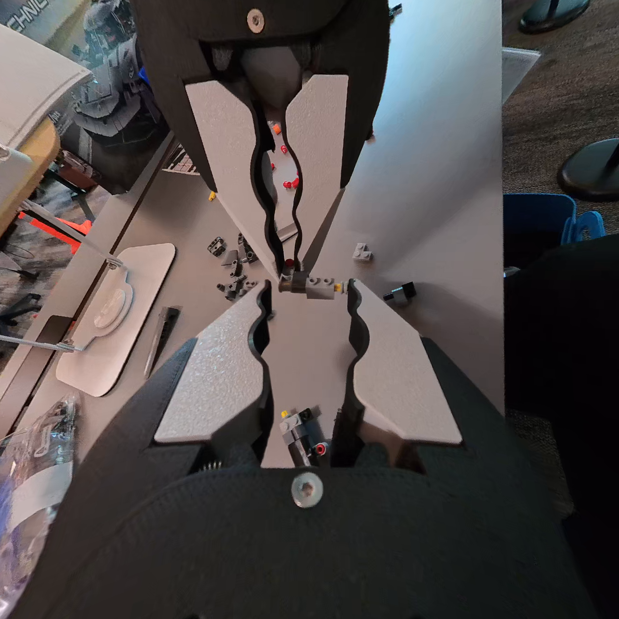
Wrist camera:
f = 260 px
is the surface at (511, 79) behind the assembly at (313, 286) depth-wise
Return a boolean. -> True
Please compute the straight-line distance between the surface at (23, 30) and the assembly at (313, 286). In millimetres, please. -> Approx. 674 mm.
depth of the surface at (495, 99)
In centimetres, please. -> Approx. 23.7 cm.
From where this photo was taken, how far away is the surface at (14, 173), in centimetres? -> Approx. 25.4 cm.
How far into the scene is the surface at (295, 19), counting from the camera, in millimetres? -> Approx. 87 mm.
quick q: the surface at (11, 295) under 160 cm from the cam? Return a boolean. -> False
